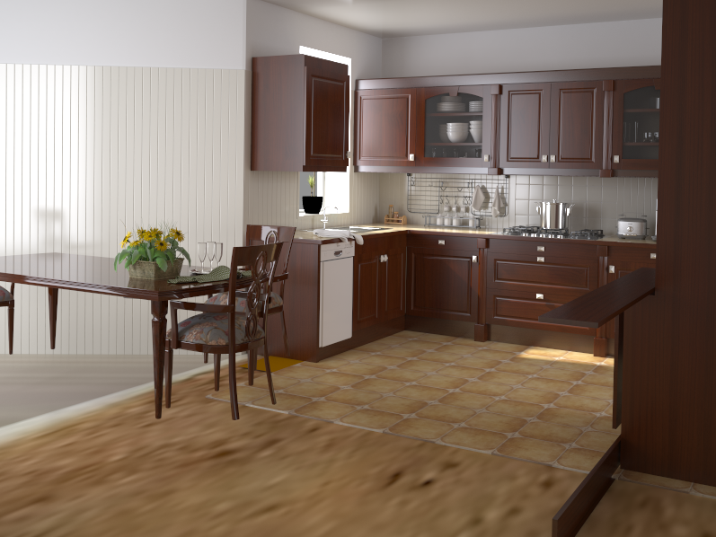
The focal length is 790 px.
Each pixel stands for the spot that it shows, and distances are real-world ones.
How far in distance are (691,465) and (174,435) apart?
2323 millimetres

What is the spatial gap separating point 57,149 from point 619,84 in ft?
12.8

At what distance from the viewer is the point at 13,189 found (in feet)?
17.7

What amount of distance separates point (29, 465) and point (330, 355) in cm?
231

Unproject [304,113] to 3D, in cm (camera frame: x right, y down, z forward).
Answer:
(-35, -102, 520)

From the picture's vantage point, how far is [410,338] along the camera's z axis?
20.1 ft

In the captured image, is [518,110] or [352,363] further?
[518,110]

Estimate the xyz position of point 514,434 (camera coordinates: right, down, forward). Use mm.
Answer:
(762, 803, 3929)

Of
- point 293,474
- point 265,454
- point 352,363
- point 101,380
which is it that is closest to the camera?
point 293,474

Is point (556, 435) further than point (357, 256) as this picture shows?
No

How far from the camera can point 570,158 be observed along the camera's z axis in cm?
566

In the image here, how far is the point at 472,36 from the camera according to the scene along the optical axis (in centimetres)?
644

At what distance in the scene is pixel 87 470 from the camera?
3.48 meters

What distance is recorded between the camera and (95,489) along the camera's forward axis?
3273mm

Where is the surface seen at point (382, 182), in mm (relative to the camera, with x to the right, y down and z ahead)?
(216, -762, 7014)

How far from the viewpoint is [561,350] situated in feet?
18.8

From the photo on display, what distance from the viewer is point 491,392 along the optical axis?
4640mm

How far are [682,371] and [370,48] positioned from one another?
431 centimetres

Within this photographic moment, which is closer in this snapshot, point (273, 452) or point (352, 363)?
point (273, 452)

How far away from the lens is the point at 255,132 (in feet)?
17.8

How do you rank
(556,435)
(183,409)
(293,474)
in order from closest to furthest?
(293,474) < (556,435) < (183,409)

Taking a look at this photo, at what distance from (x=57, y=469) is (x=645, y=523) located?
2376 millimetres

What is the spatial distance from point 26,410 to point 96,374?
74 centimetres
